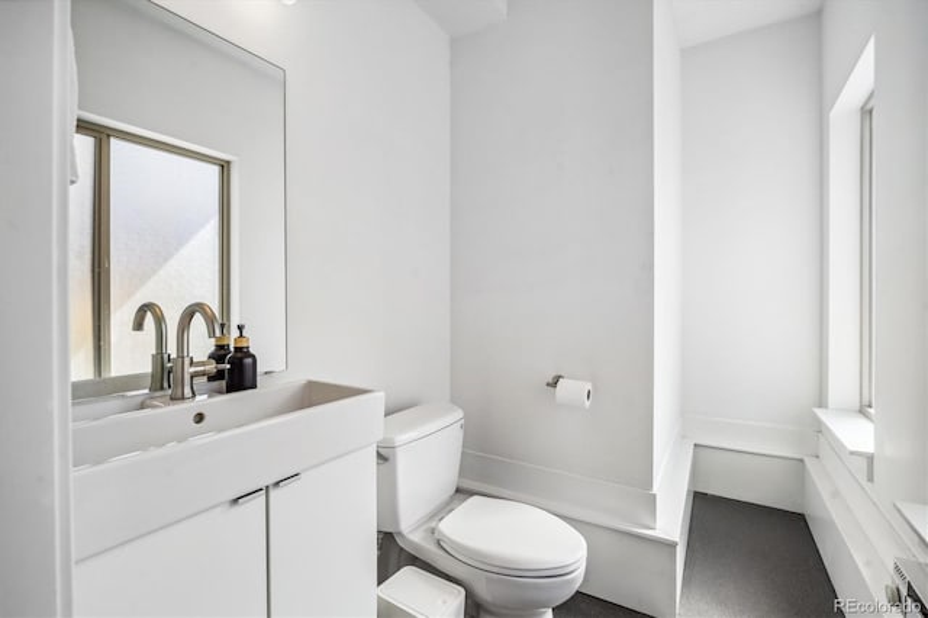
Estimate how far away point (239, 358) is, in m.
1.153
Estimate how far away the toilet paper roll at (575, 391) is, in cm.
170.5
